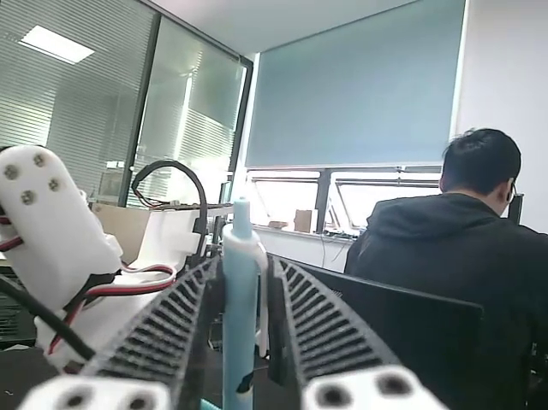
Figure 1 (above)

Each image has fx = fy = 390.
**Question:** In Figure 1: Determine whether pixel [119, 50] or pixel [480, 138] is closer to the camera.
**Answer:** Pixel [480, 138].

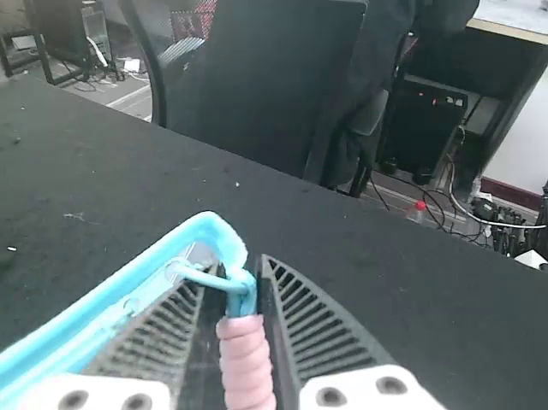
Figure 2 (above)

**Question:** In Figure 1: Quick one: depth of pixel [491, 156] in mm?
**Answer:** Around 882 mm.

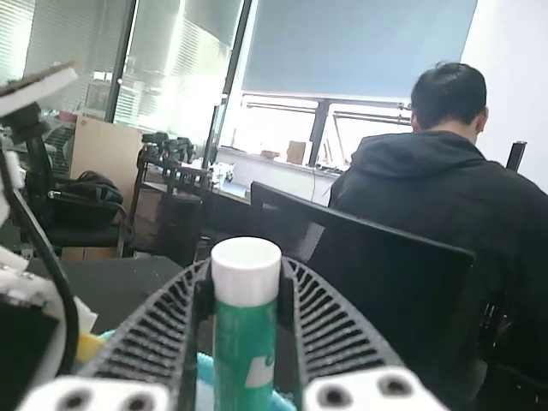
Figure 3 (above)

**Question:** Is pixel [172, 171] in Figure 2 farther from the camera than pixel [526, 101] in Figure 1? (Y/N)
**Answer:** N.

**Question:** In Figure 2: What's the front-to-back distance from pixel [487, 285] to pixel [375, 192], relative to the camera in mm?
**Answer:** Around 858 mm.

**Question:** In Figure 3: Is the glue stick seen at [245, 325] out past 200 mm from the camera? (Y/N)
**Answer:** N.

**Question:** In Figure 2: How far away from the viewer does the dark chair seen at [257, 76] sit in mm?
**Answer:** Around 697 mm.

